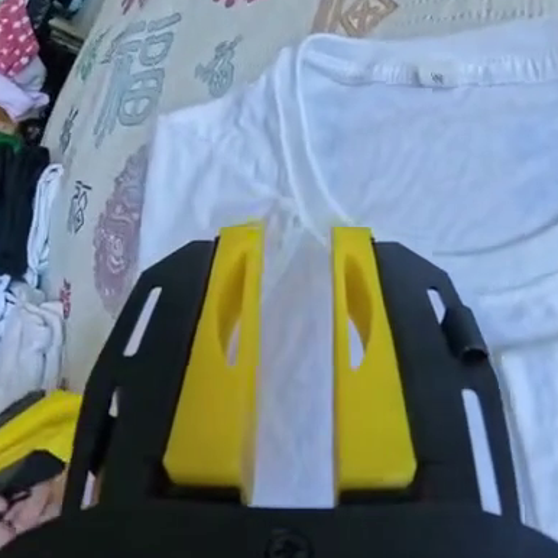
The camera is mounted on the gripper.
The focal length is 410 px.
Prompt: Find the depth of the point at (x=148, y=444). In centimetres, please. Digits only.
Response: 6.7

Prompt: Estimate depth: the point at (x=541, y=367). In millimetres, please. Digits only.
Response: 138

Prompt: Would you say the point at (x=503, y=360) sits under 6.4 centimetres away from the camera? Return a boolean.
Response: False

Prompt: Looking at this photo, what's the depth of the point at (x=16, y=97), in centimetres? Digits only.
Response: 95.9

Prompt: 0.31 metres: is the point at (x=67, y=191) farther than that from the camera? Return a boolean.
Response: True

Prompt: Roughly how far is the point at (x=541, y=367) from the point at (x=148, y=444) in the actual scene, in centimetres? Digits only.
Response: 14.4

